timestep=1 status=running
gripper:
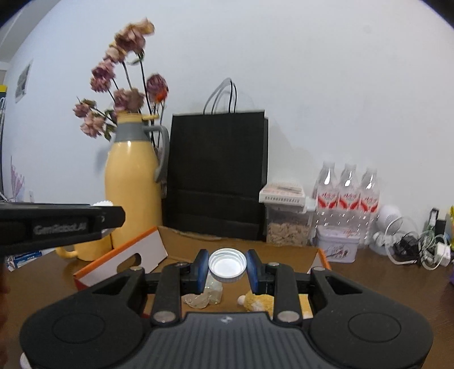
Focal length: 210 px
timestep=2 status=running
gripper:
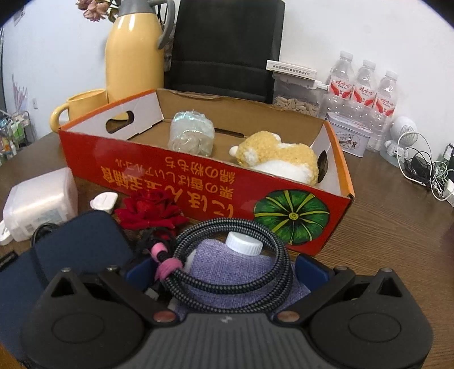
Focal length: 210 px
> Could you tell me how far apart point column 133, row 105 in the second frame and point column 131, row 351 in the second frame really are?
14.7 inches
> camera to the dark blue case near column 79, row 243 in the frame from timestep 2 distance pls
4.6 inches
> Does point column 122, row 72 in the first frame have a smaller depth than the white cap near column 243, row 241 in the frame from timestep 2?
No
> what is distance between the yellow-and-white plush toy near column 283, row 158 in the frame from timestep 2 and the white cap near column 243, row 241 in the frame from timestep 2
3.9 inches
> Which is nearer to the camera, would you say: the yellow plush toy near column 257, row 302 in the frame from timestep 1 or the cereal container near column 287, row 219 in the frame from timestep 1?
The yellow plush toy
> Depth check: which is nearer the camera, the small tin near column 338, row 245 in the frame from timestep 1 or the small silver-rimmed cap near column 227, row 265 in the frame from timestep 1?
The small silver-rimmed cap
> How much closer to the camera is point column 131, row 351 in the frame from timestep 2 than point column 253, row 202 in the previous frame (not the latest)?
17.7 inches
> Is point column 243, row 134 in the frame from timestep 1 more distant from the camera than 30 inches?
No
